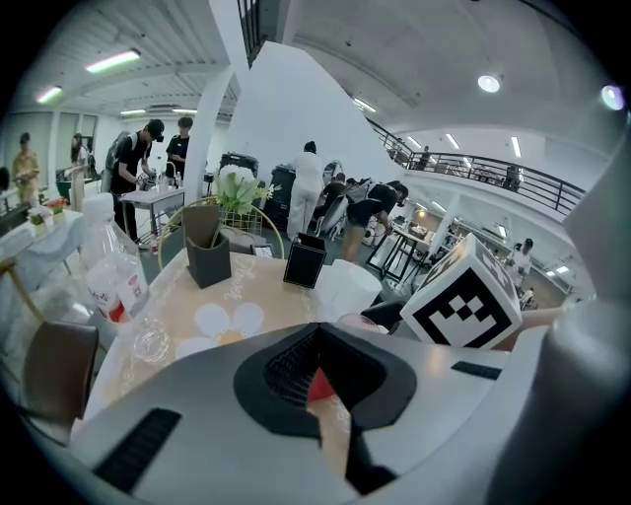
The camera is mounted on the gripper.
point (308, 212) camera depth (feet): 7.2
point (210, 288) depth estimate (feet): 0.9
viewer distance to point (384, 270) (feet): 7.3
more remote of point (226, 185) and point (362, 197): point (362, 197)
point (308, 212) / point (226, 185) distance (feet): 6.3
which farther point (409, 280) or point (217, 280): point (409, 280)
